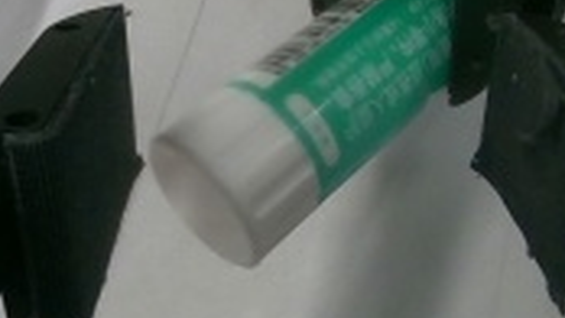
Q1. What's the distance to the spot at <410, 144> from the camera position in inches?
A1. 6.7 inches

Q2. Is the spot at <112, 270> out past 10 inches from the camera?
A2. no

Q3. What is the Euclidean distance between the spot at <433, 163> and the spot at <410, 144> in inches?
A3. 0.3 inches

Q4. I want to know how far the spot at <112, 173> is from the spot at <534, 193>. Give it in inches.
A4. 2.2 inches

